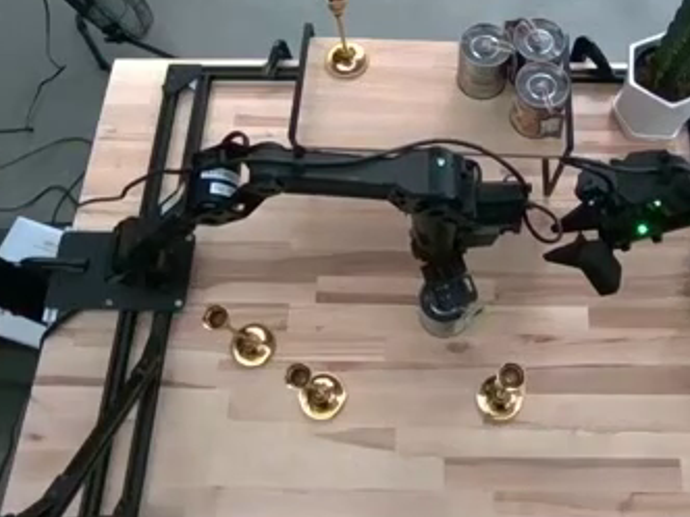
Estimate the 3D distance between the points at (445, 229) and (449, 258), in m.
0.09
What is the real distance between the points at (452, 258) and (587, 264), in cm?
20.5
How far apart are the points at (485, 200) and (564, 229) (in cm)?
15.7
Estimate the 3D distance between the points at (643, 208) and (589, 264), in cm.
9.5
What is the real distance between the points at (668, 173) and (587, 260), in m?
0.14
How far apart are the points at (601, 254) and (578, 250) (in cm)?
2.7
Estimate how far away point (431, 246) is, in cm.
84.8
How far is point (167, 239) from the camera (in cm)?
84.7
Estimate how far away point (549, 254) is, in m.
0.84
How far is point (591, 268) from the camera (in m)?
0.75
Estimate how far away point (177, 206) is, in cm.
79.3
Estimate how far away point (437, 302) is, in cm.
84.4
